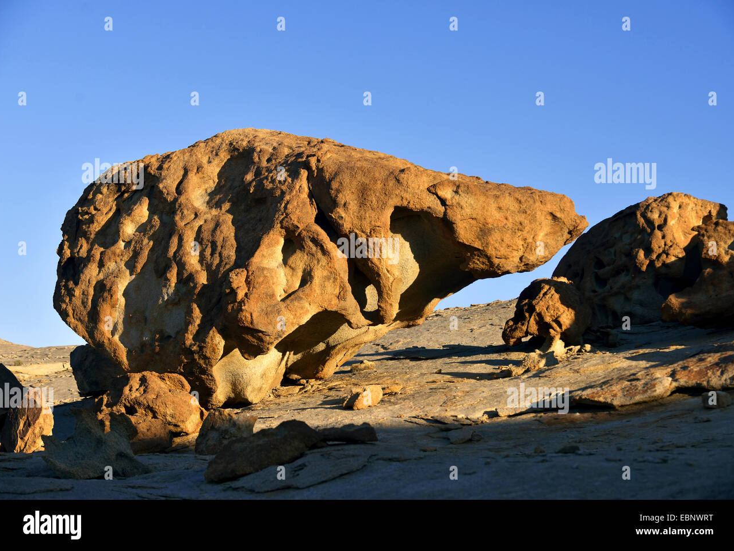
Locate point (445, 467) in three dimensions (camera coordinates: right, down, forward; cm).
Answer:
(50, 121, 410)

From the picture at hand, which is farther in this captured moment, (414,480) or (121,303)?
(121,303)

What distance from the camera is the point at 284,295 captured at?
312 inches

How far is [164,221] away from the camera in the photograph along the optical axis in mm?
9216

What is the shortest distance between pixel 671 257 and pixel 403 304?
14.8ft

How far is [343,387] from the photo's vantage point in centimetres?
886

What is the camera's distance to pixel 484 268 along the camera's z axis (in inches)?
315

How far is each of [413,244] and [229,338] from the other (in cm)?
260

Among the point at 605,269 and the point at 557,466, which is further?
the point at 605,269

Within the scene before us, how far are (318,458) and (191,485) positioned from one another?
0.86 meters

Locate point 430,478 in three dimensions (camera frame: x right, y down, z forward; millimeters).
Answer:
(377, 1201, 3841)

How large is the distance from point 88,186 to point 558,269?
8.40 meters

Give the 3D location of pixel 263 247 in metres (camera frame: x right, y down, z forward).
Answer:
(-1.27, -0.34, 7.97)

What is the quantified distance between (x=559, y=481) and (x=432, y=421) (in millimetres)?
2907

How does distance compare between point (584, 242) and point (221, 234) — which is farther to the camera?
point (584, 242)

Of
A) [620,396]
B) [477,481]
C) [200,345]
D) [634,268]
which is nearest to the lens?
[477,481]

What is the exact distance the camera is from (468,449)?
4924 millimetres

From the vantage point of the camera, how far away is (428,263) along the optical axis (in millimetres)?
8350

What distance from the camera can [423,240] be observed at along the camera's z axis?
8.16m

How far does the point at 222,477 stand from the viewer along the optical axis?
4342 mm

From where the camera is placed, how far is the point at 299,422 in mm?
4985

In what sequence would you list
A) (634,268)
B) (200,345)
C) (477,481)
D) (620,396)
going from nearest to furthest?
(477,481), (620,396), (200,345), (634,268)

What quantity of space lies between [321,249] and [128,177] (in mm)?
3711
